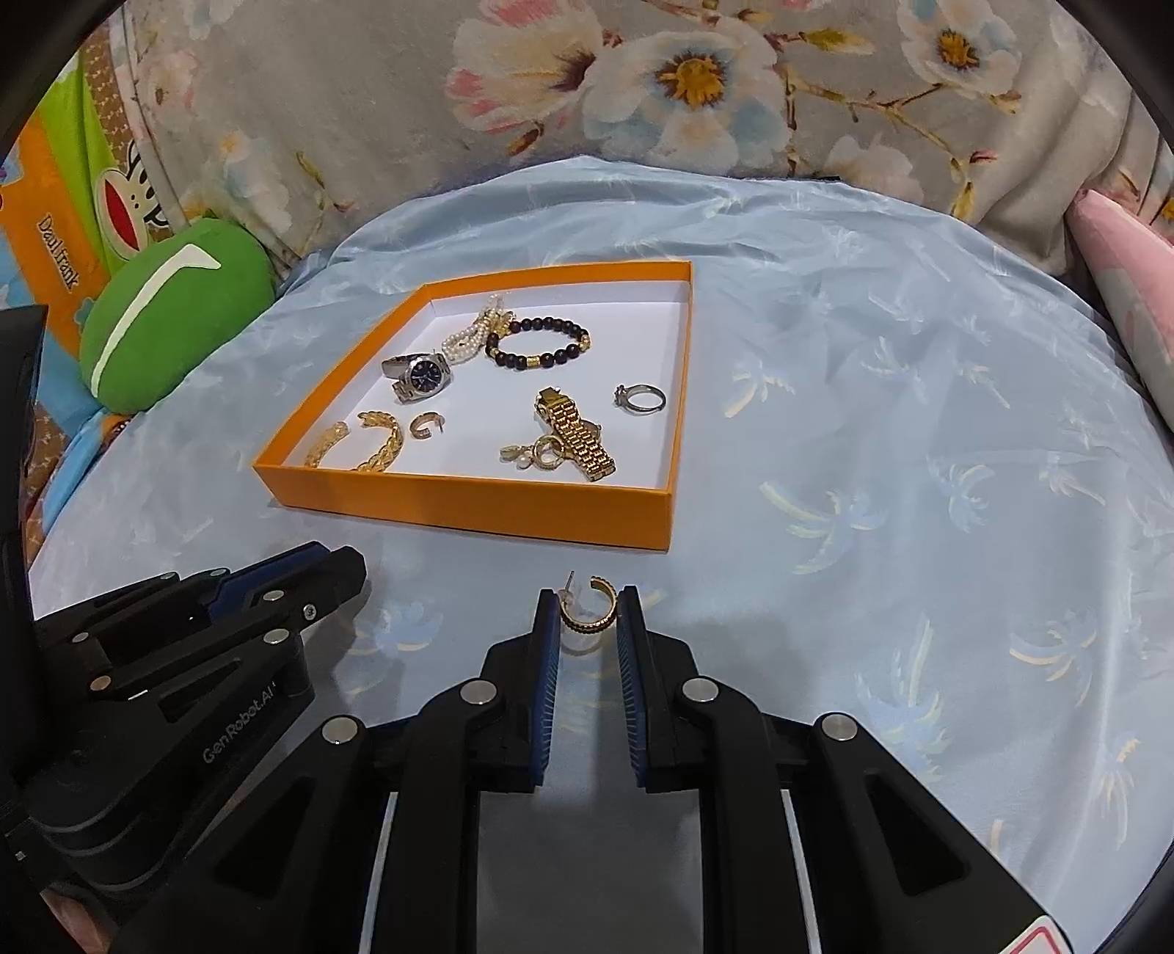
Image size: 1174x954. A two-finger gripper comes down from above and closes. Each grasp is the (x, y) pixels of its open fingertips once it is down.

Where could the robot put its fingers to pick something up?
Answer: [[372, 409], [475, 360]]

